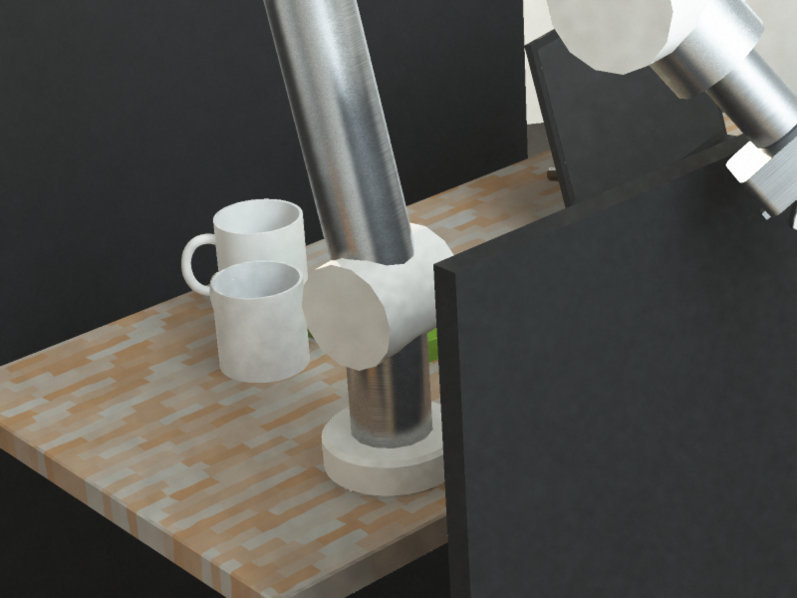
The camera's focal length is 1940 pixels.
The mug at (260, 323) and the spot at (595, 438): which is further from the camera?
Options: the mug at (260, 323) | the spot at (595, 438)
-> the mug at (260, 323)
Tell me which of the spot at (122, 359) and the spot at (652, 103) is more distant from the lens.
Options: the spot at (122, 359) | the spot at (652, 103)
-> the spot at (652, 103)
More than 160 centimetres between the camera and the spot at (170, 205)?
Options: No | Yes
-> Yes
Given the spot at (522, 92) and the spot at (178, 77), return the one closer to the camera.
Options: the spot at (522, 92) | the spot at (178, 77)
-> the spot at (178, 77)
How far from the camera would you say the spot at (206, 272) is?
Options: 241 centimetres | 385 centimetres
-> 241 centimetres
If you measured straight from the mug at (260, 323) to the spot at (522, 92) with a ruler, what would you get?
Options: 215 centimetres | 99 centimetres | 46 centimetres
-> 99 centimetres
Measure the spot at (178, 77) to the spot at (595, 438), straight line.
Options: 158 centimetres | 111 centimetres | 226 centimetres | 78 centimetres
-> 111 centimetres
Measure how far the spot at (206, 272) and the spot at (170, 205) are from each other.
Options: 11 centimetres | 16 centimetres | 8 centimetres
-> 11 centimetres
